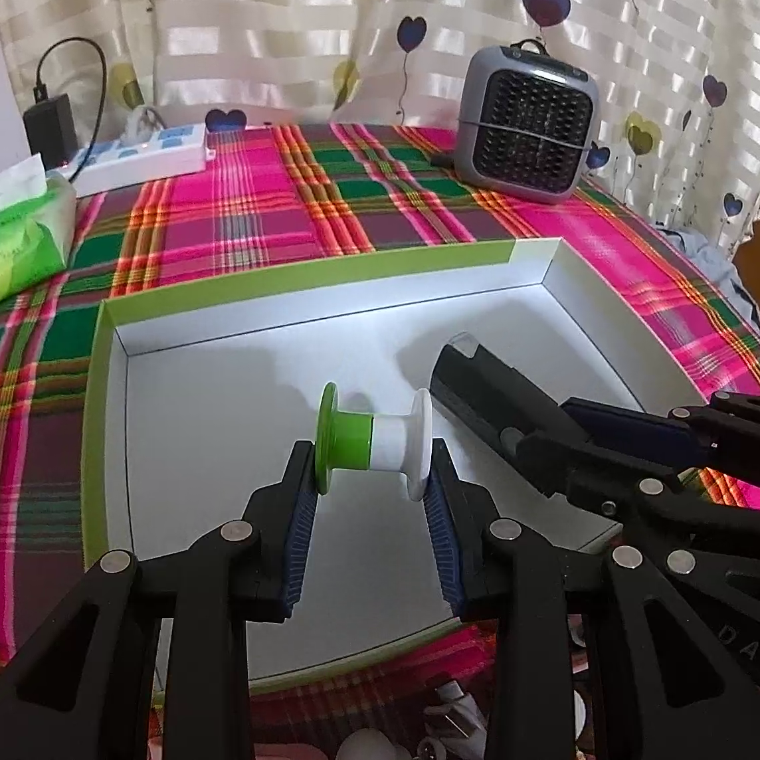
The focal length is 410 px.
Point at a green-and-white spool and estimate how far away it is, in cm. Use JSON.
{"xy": [351, 440], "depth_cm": 10.9}
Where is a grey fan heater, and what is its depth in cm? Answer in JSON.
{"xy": [528, 107], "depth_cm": 27.6}
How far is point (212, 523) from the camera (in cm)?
12.7
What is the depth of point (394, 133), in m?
0.427
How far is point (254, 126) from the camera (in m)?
0.406
